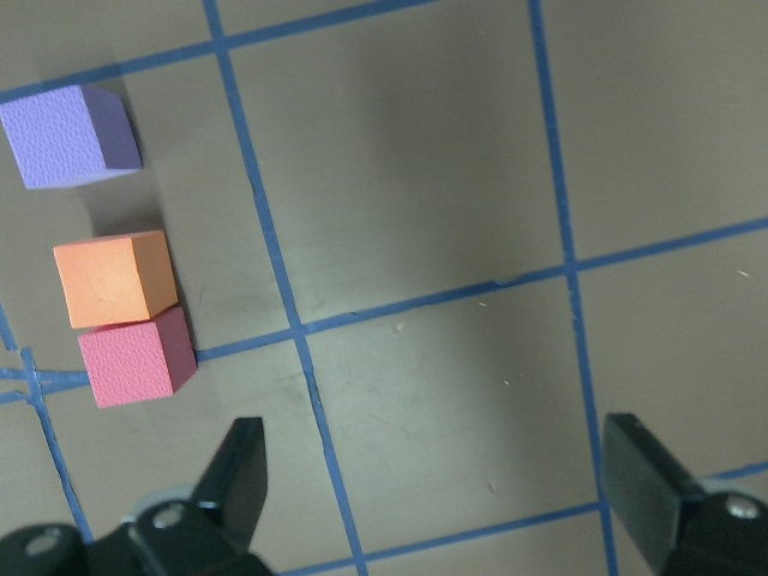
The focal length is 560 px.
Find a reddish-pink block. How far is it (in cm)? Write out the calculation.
Pixel: (130, 357)
Edges: (129, 324), (151, 399)
Span in pixels = √((151 - 129)² + (399 - 324)²) = 78 px
Physical span ≈ 6.0 cm
Distance = focal length · physical span / span in pixels = 560 · 6.0 / 78 = 43.1 cm
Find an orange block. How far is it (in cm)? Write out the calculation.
Pixel: (111, 279)
Edges: (109, 236), (126, 323)
Span in pixels = √((126 - 109)² + (323 - 236)²) = 89 px
Physical span ≈ 6.5 cm
Distance = focal length · physical span / span in pixels = 560 · 6.5 / 89 = 40.9 cm
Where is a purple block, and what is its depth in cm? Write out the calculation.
Pixel: (66, 135)
Edges: (12, 151), (130, 121)
Span in pixels = √((130 - 12)² + (151 - 121)²) = 122 px
Physical span ≈ 8.4 cm
Distance = focal length · physical span / span in pixels = 560 · 8.4 / 122 = 38.6 cm
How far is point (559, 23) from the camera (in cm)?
42.8
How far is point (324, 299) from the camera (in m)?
0.472
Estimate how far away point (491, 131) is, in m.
0.445
